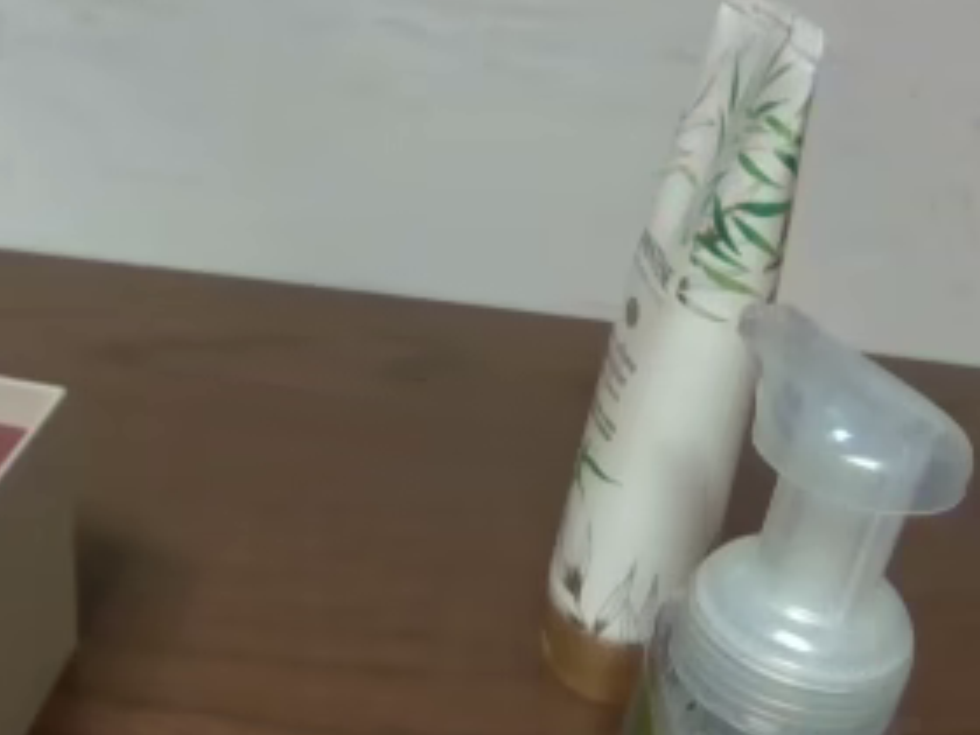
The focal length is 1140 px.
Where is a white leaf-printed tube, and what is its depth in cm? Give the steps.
Location: (649, 488)
Endpoints: (595, 698), (775, 4)
Size in the image = √((775 − 595)² + (698 − 4)²) = 717 px
Real size ≈ 20.5 cm
Distance = focal length × real size ÷ size in the image = 1140 × 20.5 ÷ 717 = 32.6 cm
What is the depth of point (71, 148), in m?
0.575
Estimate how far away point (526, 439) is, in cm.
49.4
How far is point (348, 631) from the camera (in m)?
0.375
